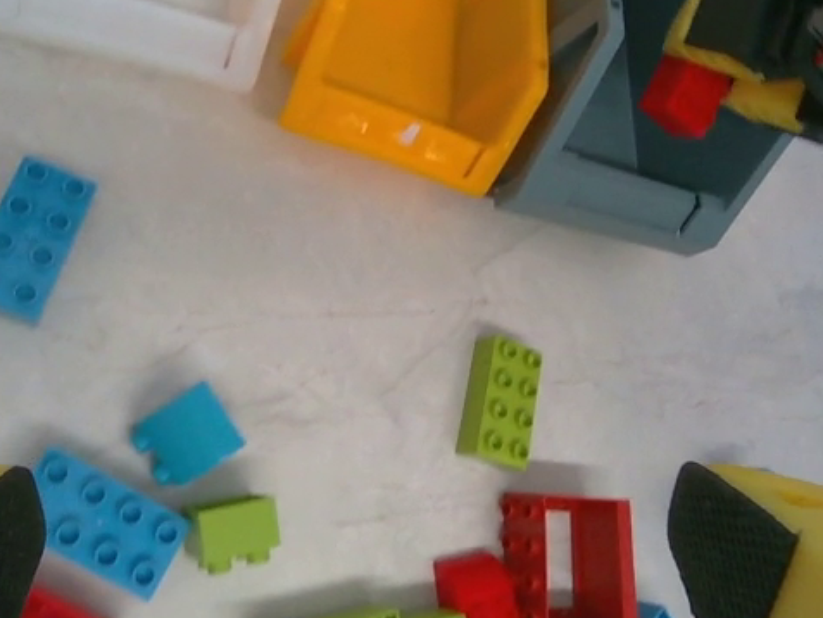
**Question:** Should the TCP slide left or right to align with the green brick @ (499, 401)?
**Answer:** Right.

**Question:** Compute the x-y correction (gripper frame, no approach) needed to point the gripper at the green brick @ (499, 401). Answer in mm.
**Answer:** Right 75 mm, down 150 mm.

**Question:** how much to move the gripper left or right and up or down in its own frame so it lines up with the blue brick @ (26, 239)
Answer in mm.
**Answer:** Left 130 mm, down 44 mm.

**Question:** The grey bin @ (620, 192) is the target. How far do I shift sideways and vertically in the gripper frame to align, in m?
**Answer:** Right 0.150 m, down 0.066 m.

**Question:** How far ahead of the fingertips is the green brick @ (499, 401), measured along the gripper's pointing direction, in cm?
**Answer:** Around 20.7 cm.

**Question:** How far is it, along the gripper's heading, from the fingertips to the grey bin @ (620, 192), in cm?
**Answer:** Around 28.3 cm.

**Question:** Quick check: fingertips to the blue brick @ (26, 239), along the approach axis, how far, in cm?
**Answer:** Around 17.7 cm.

